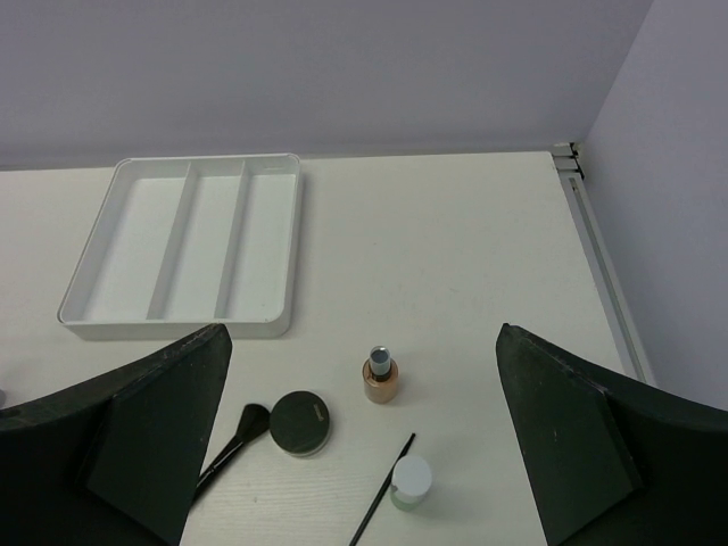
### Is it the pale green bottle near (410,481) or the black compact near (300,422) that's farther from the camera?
the black compact

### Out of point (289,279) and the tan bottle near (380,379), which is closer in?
the tan bottle near (380,379)

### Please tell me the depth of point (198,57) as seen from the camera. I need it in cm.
~58.8 centimeters

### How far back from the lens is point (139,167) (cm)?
~66.7 centimeters

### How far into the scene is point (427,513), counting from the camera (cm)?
~42.7 centimeters

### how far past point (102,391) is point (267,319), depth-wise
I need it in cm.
~41.3 centimeters

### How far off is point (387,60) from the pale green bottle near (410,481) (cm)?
~51.1 centimeters

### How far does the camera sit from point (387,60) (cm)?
~59.7 centimeters

